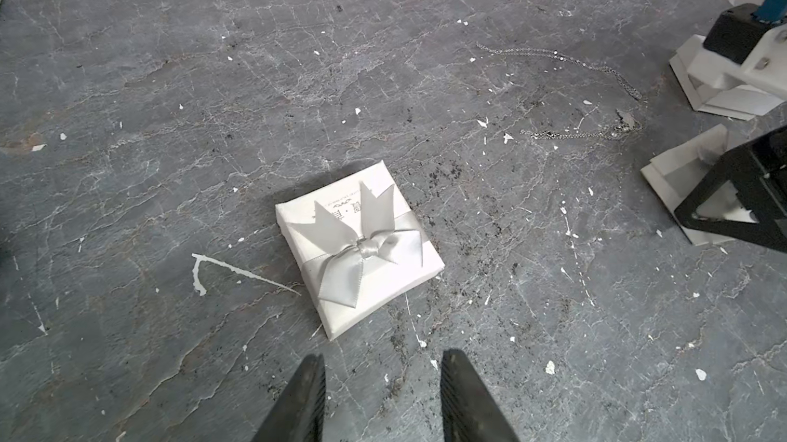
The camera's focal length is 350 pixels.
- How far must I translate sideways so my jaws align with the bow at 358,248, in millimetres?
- Left: 14 mm
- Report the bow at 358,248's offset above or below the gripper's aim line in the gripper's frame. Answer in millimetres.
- Down: 29 mm
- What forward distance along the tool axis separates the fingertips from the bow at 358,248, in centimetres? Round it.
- 9 cm
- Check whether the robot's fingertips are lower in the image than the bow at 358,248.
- Yes
